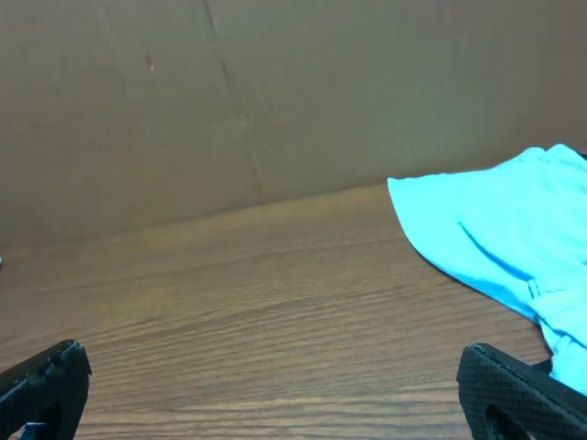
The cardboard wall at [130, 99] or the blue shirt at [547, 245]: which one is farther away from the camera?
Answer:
The cardboard wall is more distant.
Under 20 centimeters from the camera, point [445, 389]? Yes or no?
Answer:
no
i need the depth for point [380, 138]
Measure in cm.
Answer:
About 60.4 centimeters.
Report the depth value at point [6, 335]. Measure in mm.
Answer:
Roughly 460 millimeters.
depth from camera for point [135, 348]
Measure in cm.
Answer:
It's roughly 39.3 centimeters from the lens.
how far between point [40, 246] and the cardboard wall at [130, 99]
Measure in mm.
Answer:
Looks like 339 millimeters.
